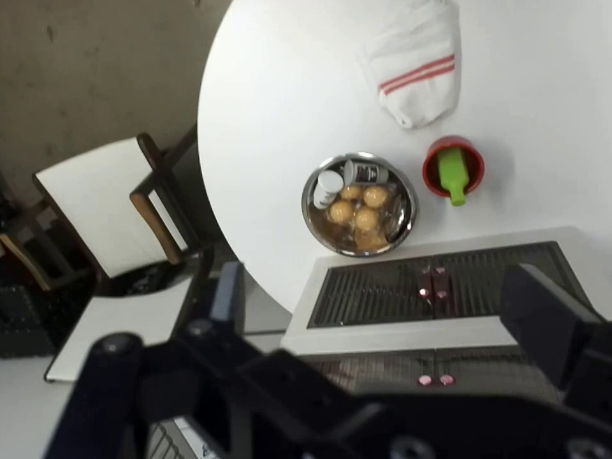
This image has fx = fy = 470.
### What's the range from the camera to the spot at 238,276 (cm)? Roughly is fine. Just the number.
14

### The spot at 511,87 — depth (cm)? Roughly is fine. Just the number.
75

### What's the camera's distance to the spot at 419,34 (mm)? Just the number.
741

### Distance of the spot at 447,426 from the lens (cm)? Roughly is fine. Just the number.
9

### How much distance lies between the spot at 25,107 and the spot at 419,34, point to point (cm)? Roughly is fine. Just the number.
182

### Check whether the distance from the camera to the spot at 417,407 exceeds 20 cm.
No.

